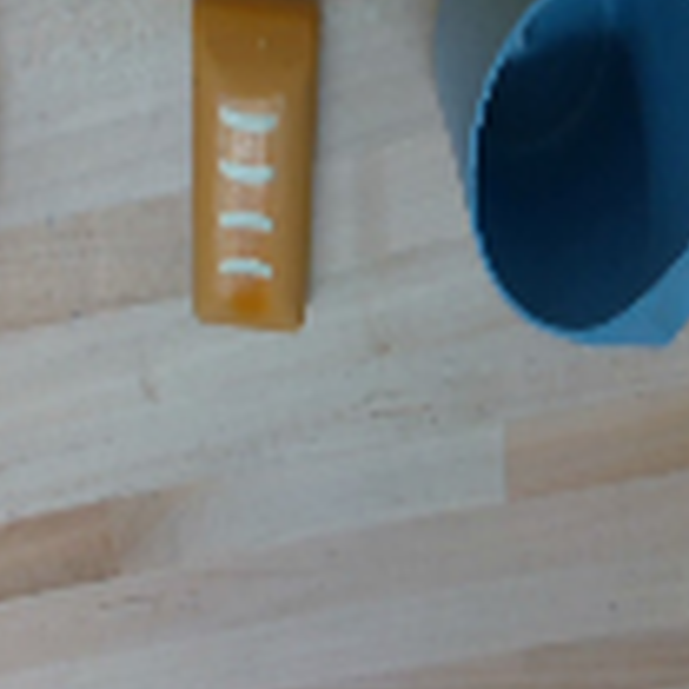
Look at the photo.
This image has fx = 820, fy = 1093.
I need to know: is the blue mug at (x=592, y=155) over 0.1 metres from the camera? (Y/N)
Y
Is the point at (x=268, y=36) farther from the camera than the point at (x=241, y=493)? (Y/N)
N
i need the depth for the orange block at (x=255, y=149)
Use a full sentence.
From the lens, the orange block at (x=255, y=149) is about 0.295 metres away.
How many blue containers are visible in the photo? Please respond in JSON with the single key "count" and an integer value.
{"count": 1}
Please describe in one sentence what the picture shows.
The picture shows a light wooden surface with an orange-brown, elongated object bearing pale stripes near the top and an open blue container at the upper right.
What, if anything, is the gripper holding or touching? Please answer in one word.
Nothing
